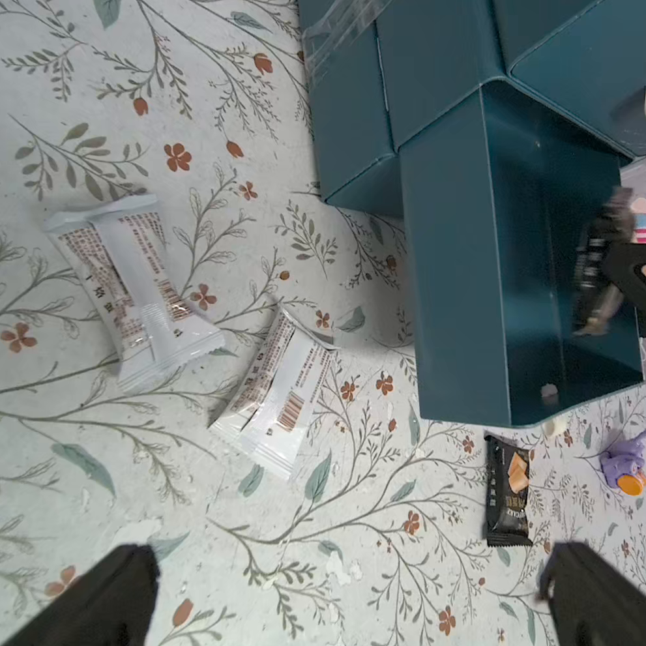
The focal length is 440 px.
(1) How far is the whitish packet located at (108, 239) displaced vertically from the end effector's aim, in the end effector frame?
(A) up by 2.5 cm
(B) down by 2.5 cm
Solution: A
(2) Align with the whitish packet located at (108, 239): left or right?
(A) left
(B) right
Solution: A
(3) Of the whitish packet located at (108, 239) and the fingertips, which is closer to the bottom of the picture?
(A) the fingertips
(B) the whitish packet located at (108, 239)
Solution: A
